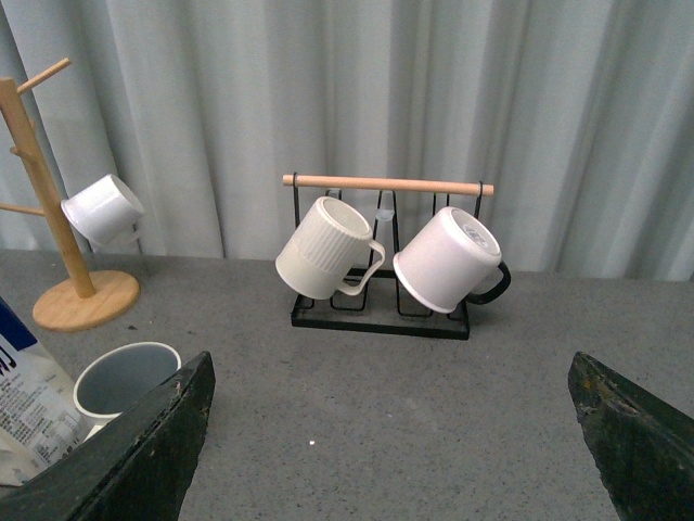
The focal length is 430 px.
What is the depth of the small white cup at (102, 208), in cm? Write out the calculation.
Actual size: about 6.7 cm
Edges: (89, 186), (118, 235)
Size in the image = sqrt((118 - 89)^2 + (235 - 186)^2) = 57 px
Distance from the camera = focal length * actual size / size in the image = 430 * 6.7 / 57 = 50.5 cm
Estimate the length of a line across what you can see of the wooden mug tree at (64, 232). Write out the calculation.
Actual size: about 28.6 cm
Edges: (20, 86), (93, 325)
Size in the image = sqrt((93 - 20)^2 + (325 - 86)^2) = 250 px
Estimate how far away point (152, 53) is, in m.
0.533
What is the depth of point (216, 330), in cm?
54.9
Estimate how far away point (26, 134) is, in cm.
46.8
